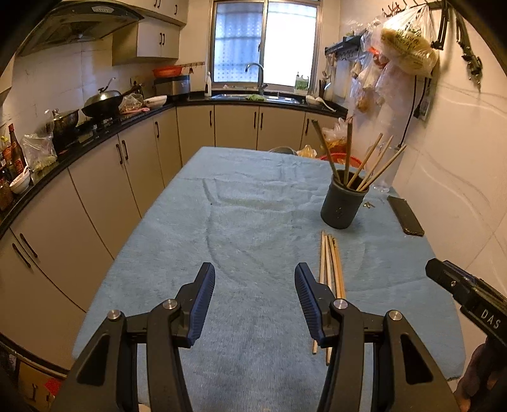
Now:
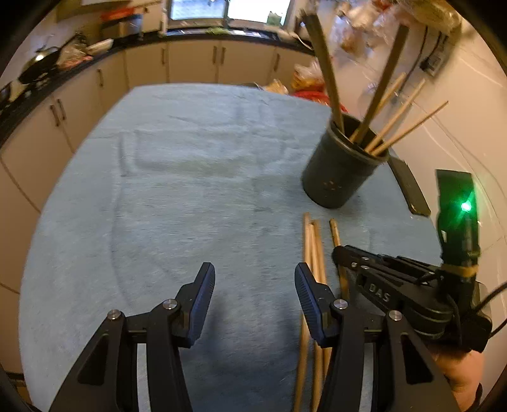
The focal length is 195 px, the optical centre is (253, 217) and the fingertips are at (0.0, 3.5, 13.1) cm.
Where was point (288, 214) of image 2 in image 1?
[312, 231]
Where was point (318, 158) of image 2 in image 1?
[329, 197]
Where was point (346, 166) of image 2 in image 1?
[345, 201]
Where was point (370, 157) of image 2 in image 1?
[355, 192]
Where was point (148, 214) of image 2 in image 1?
[230, 225]
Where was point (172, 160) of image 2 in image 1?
[242, 198]
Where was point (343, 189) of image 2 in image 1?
[345, 215]
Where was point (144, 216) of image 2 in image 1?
[228, 225]
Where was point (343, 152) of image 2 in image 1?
[340, 191]
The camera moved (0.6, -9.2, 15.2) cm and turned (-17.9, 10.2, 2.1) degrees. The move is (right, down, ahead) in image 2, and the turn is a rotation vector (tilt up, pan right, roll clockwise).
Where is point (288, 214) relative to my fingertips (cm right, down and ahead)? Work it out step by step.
Match in image 1: (312, 231)
Lens distortion: small
Without the rotation = (312, 231) rotated by (17.9, -10.2, -2.1) degrees = (276, 168)
Shift in y = 168 − 214 = -46 px
Pixels from centre = 168 − 217 = -49 px
Depth = (focal length × move down − pixels from centre × move ahead) ÷ shift = (195 × (-9.2) − (-49) × 15.2) ÷ (-46) = (-1794 − (-744.8)) ÷ (-46) = -1049.2 ÷ (-46) = 22.8 cm
Right of the camera ≈ 4.2 cm
Down from the camera ≈ -0.3 cm
Offset = (right, down, depth) − fingertips = (4.2, -0.3, 22.8) − (0.0, 3.5, 13.1) = (4.2, -3.8, 9.7) cm
Between the fingers? no
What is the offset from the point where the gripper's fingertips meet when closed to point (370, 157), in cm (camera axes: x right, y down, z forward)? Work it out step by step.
Match in image 1: (355, 192)
Lens distortion: large, but it has little effect on this depth
Without the rotation = (355, 192) rotated by (17.9, -10.2, -2.1) degrees = (319, 126)
Shift in x = 319 − 370 = -51 px
Pixels from centre = 319 − 253 = 66 px
Depth = (focal length × move right − pixels from centre × move ahead) ÷ shift = (195 × 0.6 − 66 × 15.2) ÷ (-51) = (117 − 1003.2) ÷ (-51) = -886.2 ÷ (-51) = 17.4 cm
Right of the camera ≈ 12.6 cm
Down from the camera ≈ -6.4 cm
Offset = (right, down, depth) − fingertips = (12.6, -6.4, 17.4) − (0.0, 3.5, 13.1) = (12.6, -9.9, 4.3) cm
Between the fingers? no
